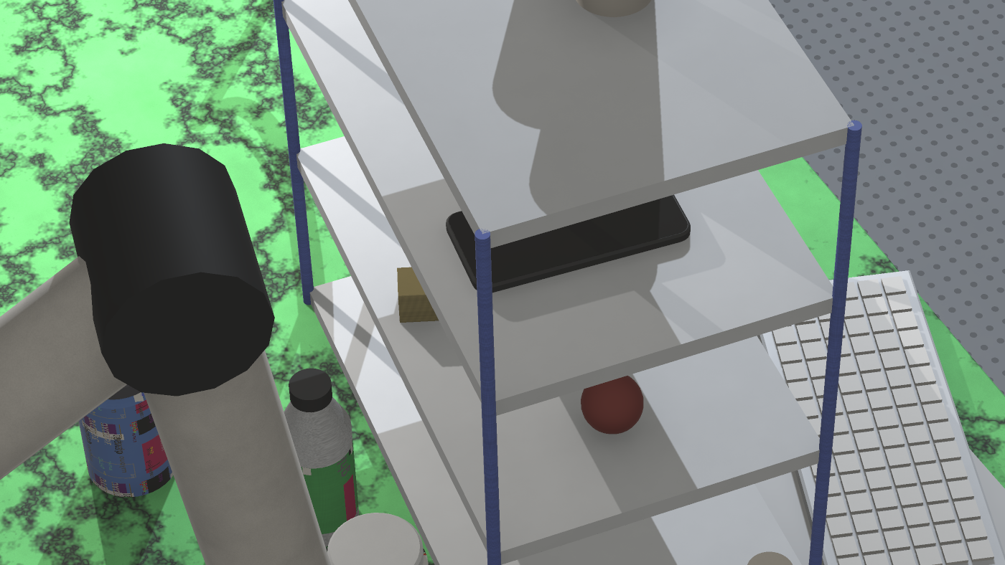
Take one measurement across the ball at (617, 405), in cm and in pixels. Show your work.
Physical size ≈ 4.1 cm
Endpoints: (584, 416), (642, 398)
Size in pixels = √((642 - 584)² + (416 - 398)²) = 61 px
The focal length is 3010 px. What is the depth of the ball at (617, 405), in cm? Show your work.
Depth = focal length × physical size / size in pixels = 3010 × 4.1 / 61 = 202.3 cm
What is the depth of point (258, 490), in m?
1.565
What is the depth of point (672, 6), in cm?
189.6
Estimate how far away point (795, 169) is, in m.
2.458
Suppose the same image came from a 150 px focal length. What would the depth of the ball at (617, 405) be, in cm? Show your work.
Depth = focal length × physical size / size in pixels = 150 × 4.1 / 61 = 10.1 cm
